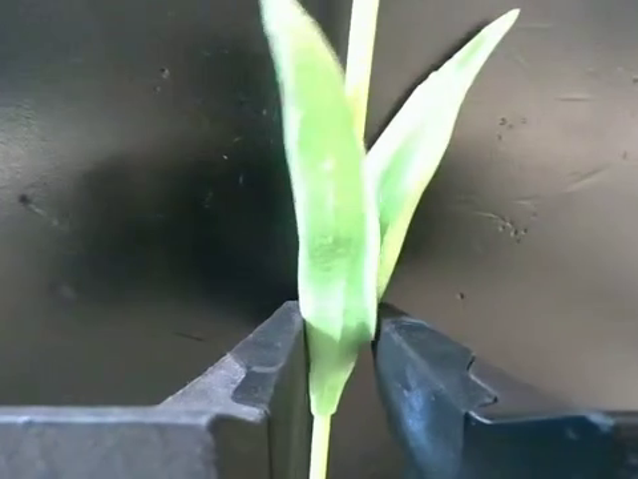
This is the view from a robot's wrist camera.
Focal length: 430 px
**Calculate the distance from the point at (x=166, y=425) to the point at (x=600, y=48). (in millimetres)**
The distance is about 112 millimetres.

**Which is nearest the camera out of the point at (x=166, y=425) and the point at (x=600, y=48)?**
Closer: the point at (x=166, y=425)

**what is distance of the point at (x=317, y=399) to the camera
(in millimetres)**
Estimated at 96 millimetres.

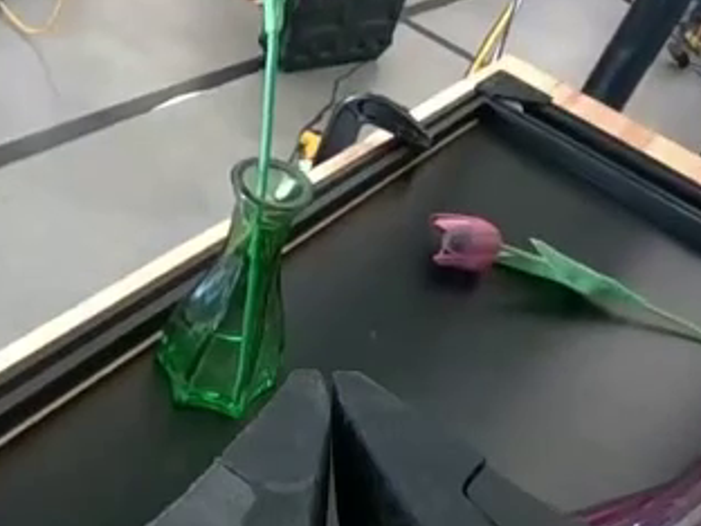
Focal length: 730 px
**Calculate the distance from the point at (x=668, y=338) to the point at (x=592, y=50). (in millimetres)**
The distance is about 3194 millimetres.

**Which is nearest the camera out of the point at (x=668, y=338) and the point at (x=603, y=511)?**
Closer: the point at (x=603, y=511)

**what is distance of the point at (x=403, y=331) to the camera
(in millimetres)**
Estimated at 459 millimetres.

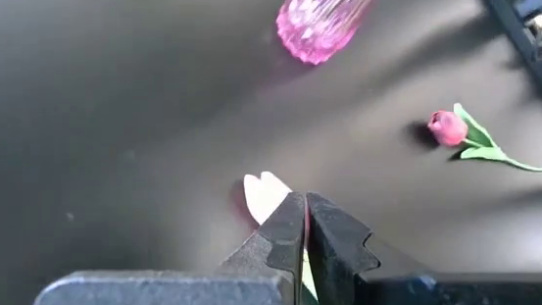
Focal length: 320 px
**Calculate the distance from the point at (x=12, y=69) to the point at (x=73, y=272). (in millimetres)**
The distance is about 126 millimetres.

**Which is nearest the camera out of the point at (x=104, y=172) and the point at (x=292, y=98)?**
Closer: the point at (x=104, y=172)

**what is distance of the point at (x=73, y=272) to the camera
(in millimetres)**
Estimated at 181 millimetres.

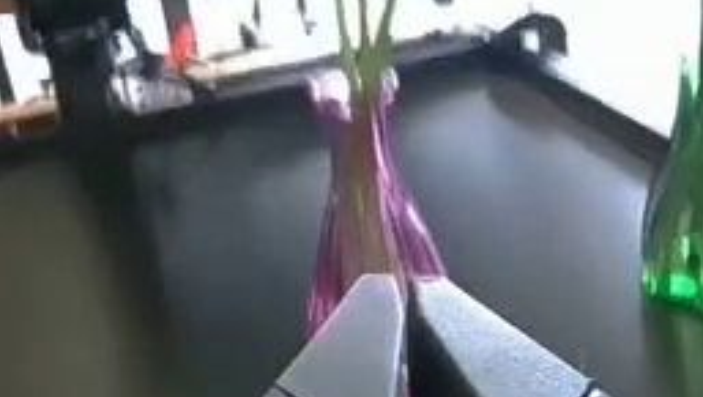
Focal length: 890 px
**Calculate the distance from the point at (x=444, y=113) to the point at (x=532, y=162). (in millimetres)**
The distance is about 127 millimetres.

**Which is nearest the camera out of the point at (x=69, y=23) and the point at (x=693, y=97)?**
Closer: the point at (x=693, y=97)

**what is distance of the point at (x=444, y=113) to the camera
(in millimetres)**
Estimated at 723 millimetres.

